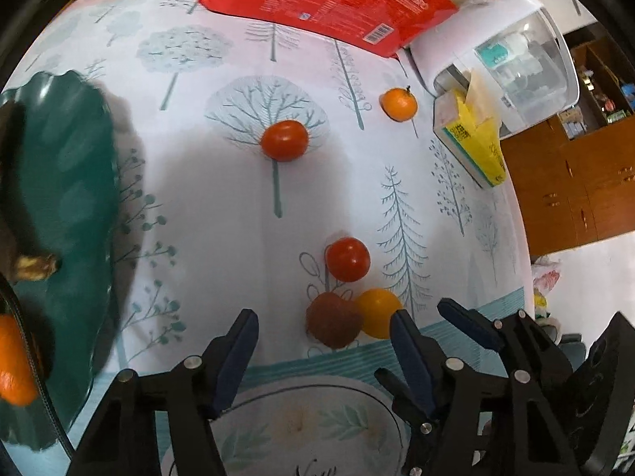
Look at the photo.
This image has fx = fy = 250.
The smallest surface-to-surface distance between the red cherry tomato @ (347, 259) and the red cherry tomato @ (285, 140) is 5.9 centimetres.
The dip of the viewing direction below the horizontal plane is 58°.
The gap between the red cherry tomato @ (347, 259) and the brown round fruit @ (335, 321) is 1.6 centimetres.
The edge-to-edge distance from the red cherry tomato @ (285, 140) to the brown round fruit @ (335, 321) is 8.5 centimetres.
